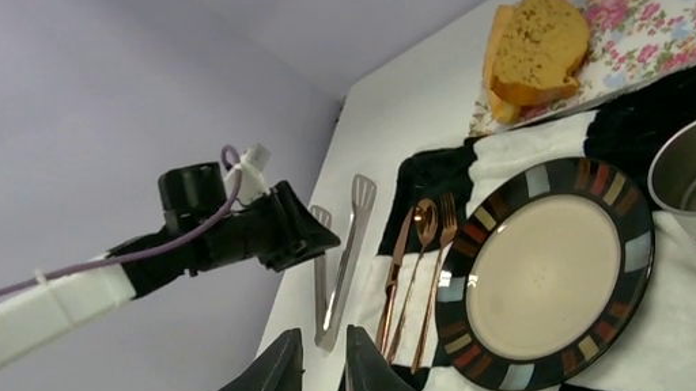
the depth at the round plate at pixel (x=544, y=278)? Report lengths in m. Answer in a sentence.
In this image, the depth of the round plate at pixel (x=544, y=278) is roughly 0.474 m.
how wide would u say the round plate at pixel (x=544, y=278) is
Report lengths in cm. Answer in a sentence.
The physical width of the round plate at pixel (x=544, y=278) comes out to 21.6 cm.
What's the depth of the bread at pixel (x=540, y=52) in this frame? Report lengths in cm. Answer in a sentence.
The bread at pixel (x=540, y=52) sits 55.7 cm from the camera.
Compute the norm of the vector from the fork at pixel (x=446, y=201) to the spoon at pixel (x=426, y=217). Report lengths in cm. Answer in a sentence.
From the fork at pixel (x=446, y=201) to the spoon at pixel (x=426, y=217) it is 3.1 cm.
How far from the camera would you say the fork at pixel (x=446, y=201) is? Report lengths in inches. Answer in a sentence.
Along the camera's viewing axis, the fork at pixel (x=446, y=201) is 24.9 in out.
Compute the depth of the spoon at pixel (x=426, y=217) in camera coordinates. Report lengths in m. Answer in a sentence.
From the viewpoint of this photo, the spoon at pixel (x=426, y=217) is 0.645 m away.
